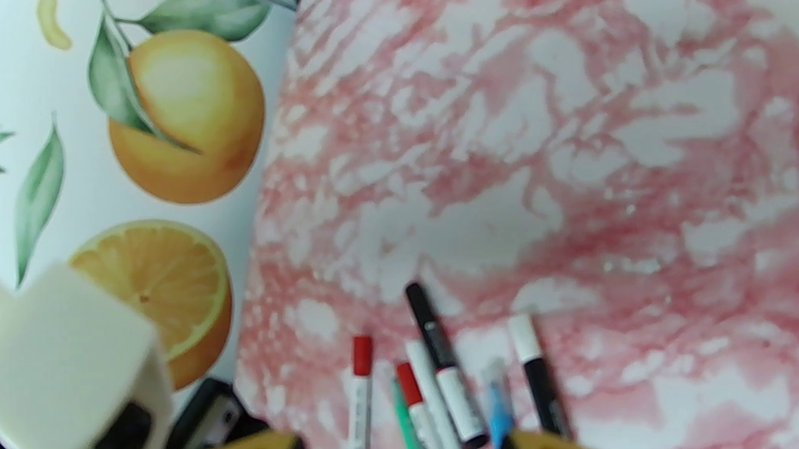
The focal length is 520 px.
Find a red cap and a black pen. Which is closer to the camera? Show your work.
Red cap: pixel (360, 342), depth ≈ 44.6 cm
Black pen: pixel (466, 418), depth ≈ 33.2 cm
Compare the depths: 33.2 < 44.6
Answer: black pen
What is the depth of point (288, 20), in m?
0.84
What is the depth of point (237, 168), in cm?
78.1
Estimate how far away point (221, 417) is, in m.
0.15
